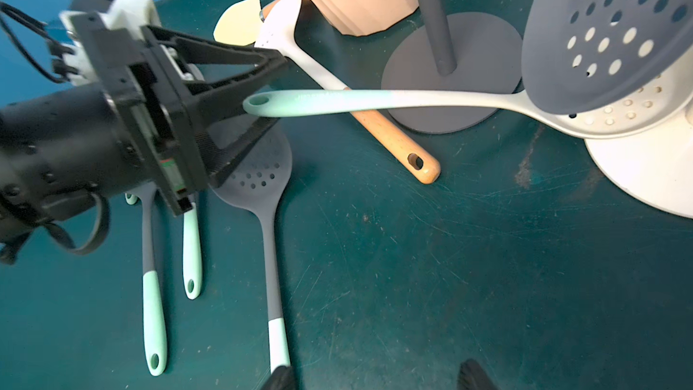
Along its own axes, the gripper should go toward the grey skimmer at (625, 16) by 0.107 meters right and 0.092 meters up.
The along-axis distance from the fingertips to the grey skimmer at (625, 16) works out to 0.089 meters.
